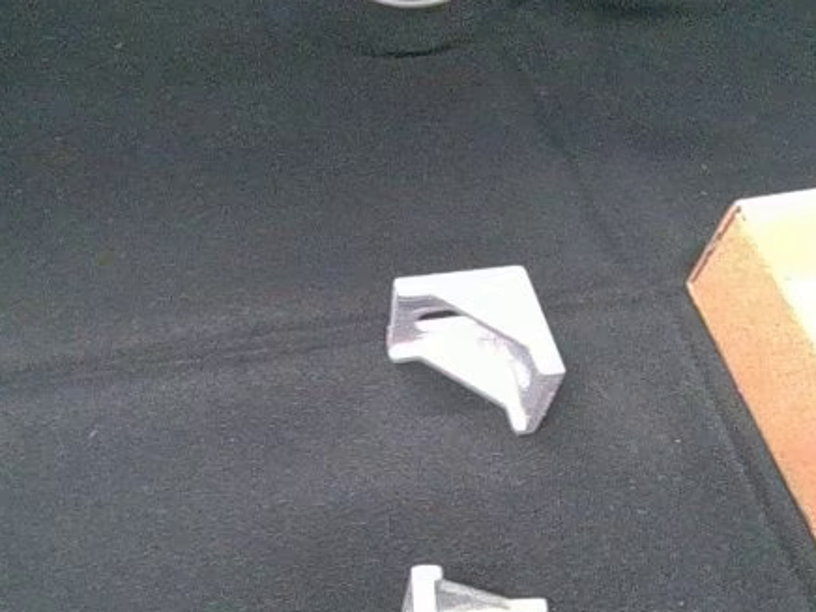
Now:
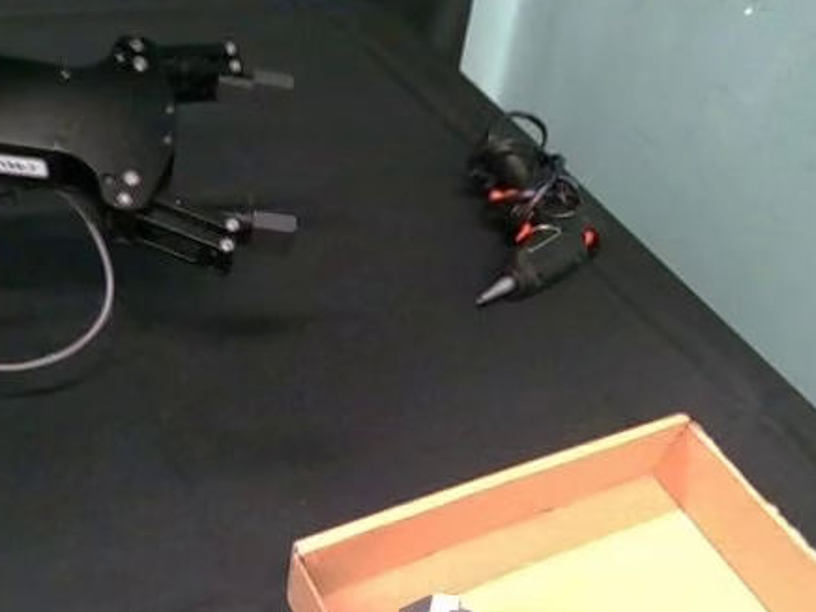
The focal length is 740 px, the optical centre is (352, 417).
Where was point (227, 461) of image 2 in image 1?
[615, 144]
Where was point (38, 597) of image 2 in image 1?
[419, 247]
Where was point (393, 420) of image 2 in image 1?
[812, 125]
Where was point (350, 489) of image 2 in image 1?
[759, 191]
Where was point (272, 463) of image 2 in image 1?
[666, 152]
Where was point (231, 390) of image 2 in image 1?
[616, 74]
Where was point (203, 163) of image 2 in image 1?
out of view
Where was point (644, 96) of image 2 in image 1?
out of view
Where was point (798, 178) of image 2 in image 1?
out of view
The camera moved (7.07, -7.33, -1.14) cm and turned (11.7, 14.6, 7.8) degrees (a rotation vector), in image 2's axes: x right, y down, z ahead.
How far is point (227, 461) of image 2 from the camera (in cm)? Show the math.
Same point in image 1: (615, 144)
Lens distortion: small
Without the rotation = (615, 144) rotated by (-11.7, -14.6, -7.8) degrees = (383, 297)
Shift in y = 297 - 461 = -164 px
Pixels from centre = 297 - 417 = -120 px
Depth = (focal length × move down - pixels from centre × move ahead) / shift = (740 × (-7.33) - (-120) × (-1.14)) / (-164) = (-5424.2 - 136.8) / (-164) = -5561 / (-164) = 33.9 cm
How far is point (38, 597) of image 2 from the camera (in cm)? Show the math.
Same point in image 1: (419, 247)
Lens distortion: small
Without the rotation = (419, 247) rotated by (-11.7, -14.6, -7.8) degrees = (216, 406)
Shift in y = 406 - 597 = -191 px
Pixels from centre = 406 - 417 = -11 px
Depth = (focal length × move down - pixels from centre × move ahead) / shift = (740 × (-7.33) - (-11) × (-1.14)) / (-191) = (-5424.2 - 12.54) / (-191) = -5436.74 / (-191) = 28.5 cm
